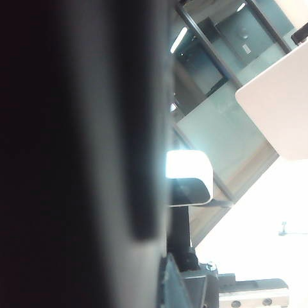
[request] When you look at this photo, can you tell me which of the two, the spot at pixel [269, 193] or the spot at pixel [235, 122], is positioned farther away from the camera that took it?
[reply] The spot at pixel [235, 122]
[request] Please tell me the depth of the spot at pixel [243, 148] as seen from the camera. (Unit: centimetres)
[reply] Roughly 328cm
[request] does the spot at pixel [214, 150] sit further than 600cm away from the lens
[reply] No
